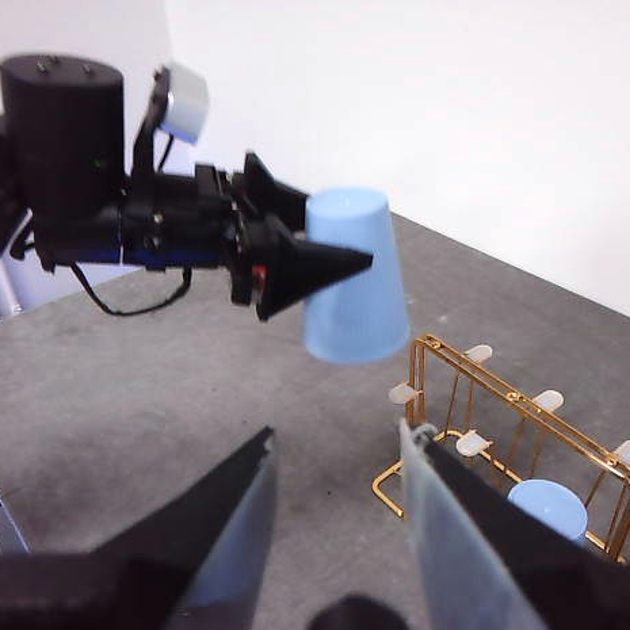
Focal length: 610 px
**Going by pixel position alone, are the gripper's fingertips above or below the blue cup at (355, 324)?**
Below

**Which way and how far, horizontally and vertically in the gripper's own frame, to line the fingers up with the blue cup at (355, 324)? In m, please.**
0.004 to the right; 0.084 down

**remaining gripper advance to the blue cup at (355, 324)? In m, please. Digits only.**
0.295

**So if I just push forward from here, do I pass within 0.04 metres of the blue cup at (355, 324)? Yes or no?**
No

